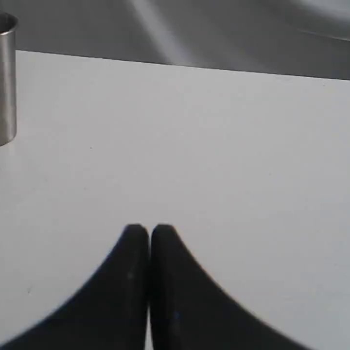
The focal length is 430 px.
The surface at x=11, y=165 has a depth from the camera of 0.422 m.
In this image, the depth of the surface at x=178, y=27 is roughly 1.166 m.
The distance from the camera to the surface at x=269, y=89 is 0.652 m.
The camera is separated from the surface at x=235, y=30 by 1.172 m.
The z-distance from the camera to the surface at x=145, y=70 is 0.655 m.
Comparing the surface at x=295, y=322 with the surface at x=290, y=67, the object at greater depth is the surface at x=290, y=67.
